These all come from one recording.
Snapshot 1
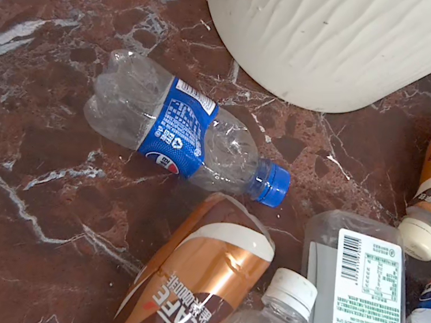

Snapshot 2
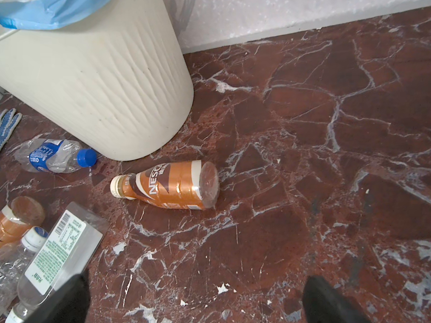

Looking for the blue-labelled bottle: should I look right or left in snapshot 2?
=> left
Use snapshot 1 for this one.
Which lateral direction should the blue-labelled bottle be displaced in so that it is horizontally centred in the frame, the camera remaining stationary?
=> right
